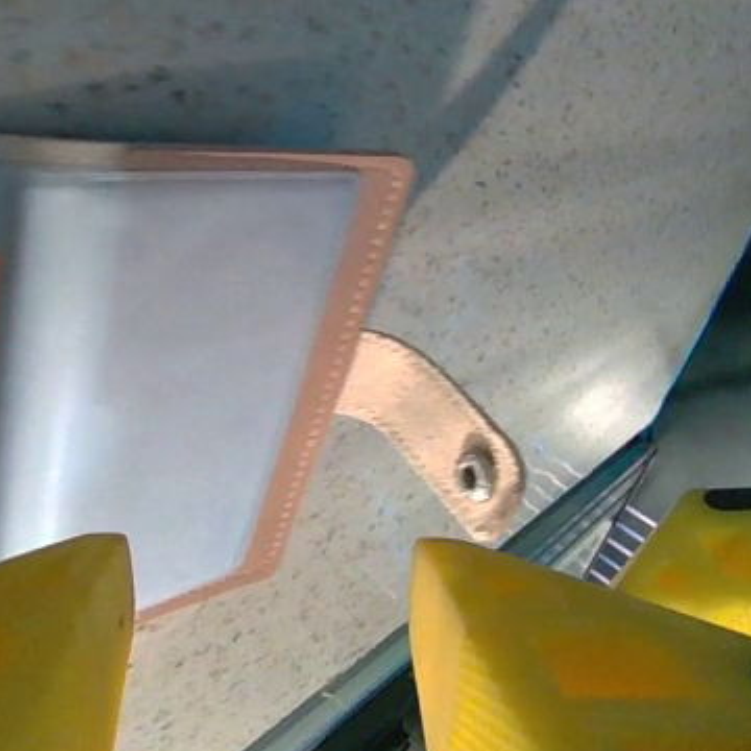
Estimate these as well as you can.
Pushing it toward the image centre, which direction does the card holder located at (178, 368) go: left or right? Right.
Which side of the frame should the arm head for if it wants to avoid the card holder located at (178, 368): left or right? Right.
